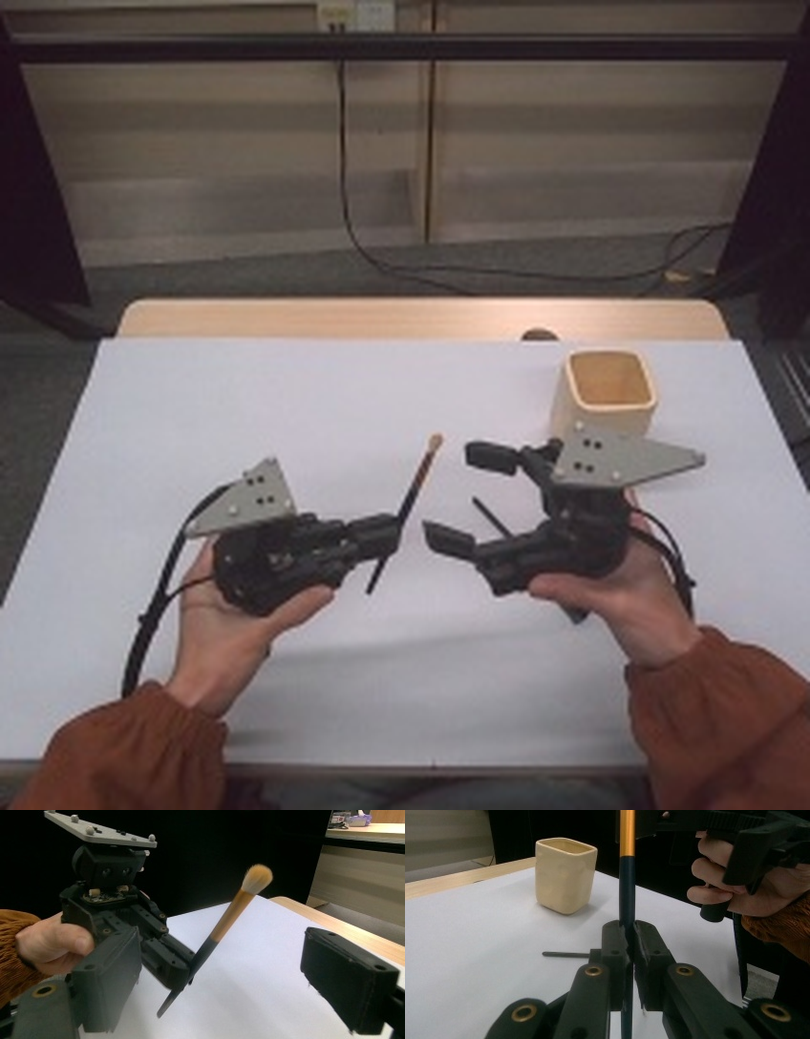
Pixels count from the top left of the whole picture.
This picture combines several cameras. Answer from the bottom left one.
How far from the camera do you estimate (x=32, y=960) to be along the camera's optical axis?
0.677ft

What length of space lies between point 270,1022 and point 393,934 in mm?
1623

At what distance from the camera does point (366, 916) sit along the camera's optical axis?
4.954ft

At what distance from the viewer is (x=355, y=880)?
4.465 feet

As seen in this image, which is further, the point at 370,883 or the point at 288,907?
the point at 370,883

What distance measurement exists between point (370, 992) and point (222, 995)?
25.5cm

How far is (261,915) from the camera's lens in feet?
1.690

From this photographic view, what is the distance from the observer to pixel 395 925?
135.2 centimetres

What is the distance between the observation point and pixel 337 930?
0.475m

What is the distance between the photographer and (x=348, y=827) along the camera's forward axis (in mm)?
1482

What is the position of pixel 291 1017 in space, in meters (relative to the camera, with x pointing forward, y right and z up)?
(0.265, 0.114, -0.121)

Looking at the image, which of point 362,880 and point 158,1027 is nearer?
point 158,1027

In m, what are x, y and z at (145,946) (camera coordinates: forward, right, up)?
(0.154, -0.042, -0.016)

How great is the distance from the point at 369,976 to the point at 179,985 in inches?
4.31

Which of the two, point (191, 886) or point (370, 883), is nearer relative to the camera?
point (191, 886)

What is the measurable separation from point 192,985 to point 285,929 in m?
0.249

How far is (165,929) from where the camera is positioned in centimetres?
18.0

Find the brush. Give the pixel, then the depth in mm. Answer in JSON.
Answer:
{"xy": [225, 926], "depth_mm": 119}
